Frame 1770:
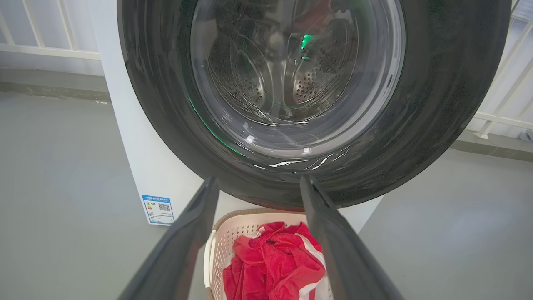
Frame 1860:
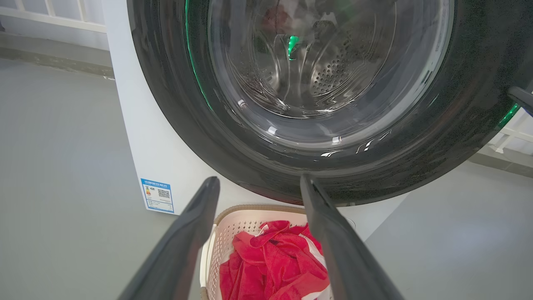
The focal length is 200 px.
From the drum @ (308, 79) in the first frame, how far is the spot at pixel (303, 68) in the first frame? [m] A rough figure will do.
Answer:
0.02 meters
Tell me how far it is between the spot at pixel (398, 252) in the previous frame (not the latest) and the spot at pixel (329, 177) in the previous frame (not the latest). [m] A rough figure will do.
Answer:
0.41 meters
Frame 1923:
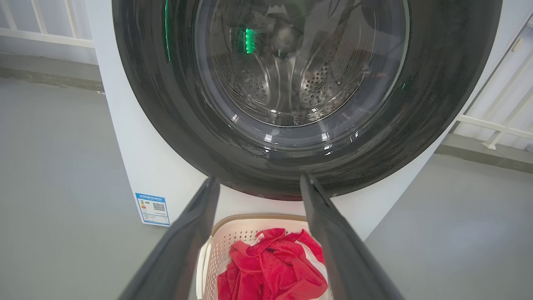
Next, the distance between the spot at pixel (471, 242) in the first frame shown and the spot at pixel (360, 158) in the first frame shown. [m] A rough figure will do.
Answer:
0.62 meters
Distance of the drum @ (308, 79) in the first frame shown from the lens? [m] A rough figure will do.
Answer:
0.34 meters
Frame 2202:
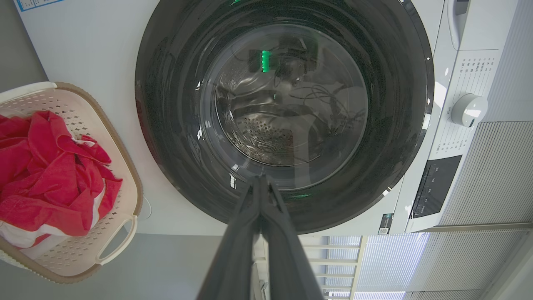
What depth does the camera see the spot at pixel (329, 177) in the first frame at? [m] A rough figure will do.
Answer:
0.34 meters
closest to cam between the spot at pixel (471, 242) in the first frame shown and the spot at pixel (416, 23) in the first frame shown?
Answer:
the spot at pixel (416, 23) in the first frame shown
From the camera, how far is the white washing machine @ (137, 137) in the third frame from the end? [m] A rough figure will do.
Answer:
0.35 meters
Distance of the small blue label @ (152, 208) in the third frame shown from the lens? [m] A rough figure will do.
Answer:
0.45 meters
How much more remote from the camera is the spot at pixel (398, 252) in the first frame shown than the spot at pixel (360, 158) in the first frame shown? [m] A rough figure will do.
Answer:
0.22 meters
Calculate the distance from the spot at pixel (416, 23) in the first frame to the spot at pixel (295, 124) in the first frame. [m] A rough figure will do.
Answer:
0.22 meters
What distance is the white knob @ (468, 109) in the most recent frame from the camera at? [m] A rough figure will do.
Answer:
0.30 meters
